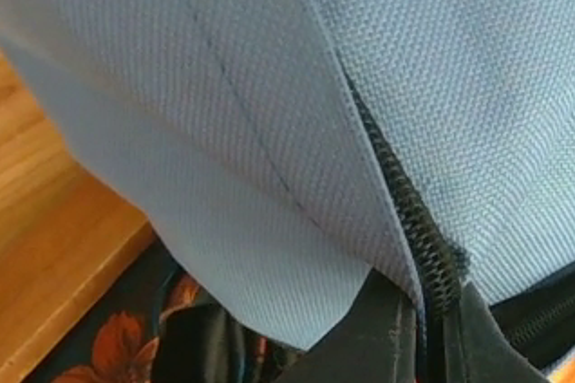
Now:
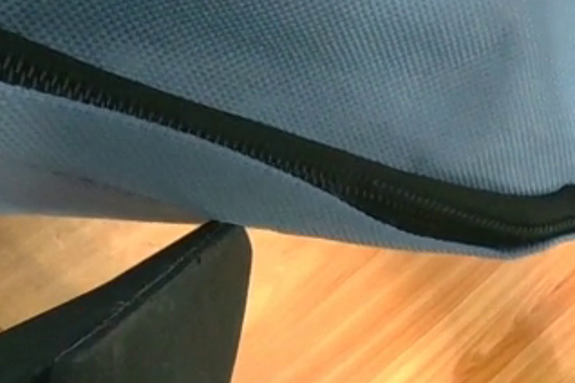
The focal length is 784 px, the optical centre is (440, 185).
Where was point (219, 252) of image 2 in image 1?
moved
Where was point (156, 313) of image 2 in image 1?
on the gripper
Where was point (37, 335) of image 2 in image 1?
on the gripper
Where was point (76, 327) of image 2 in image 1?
on the gripper
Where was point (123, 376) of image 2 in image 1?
on the gripper
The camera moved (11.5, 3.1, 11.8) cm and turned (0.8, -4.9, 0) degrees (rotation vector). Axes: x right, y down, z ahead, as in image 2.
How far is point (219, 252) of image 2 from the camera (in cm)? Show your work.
Same point in image 1: it moved, so can't triangulate
Depth by eye ≈ 13.1 cm
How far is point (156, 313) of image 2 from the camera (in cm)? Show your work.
Same point in image 1: it moves with the camera, so can't triangulate
Depth by eye ≈ 10.5 cm
